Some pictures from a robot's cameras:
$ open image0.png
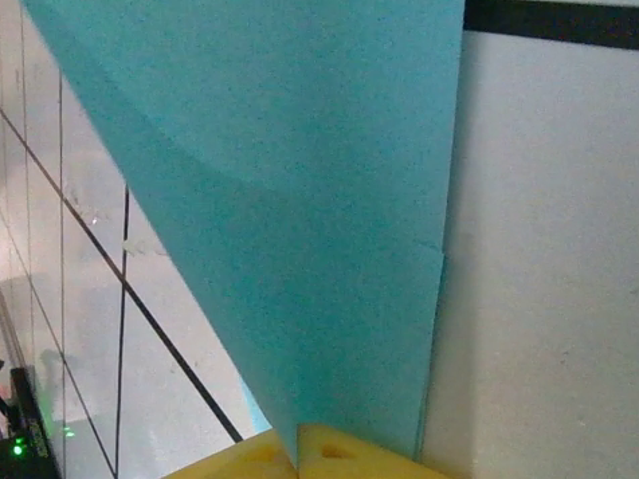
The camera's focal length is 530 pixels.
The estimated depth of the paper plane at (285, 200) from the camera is 7.5 centimetres.
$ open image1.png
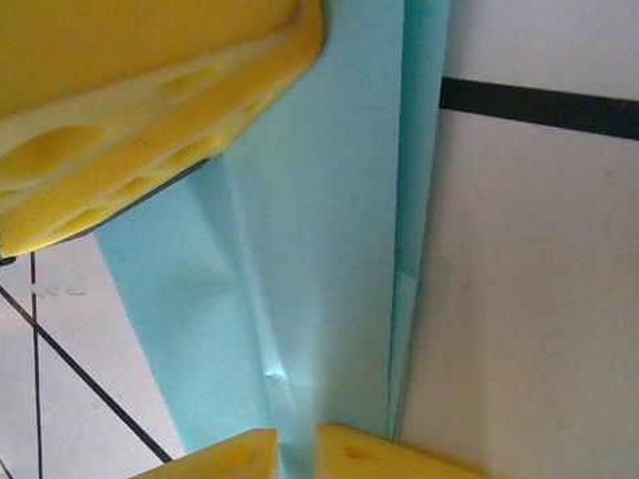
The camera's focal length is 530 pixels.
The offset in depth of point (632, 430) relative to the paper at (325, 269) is -2.2 centimetres.
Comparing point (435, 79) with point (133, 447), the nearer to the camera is point (435, 79).
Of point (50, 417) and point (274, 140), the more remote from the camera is point (50, 417).
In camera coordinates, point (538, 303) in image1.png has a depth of 6.8 centimetres.
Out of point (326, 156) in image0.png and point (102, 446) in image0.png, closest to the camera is point (326, 156) in image0.png.
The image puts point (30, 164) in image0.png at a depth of 33.0 centimetres.
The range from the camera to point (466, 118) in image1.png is 7.1 centimetres.
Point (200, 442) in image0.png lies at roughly 14.8 centimetres from the camera.
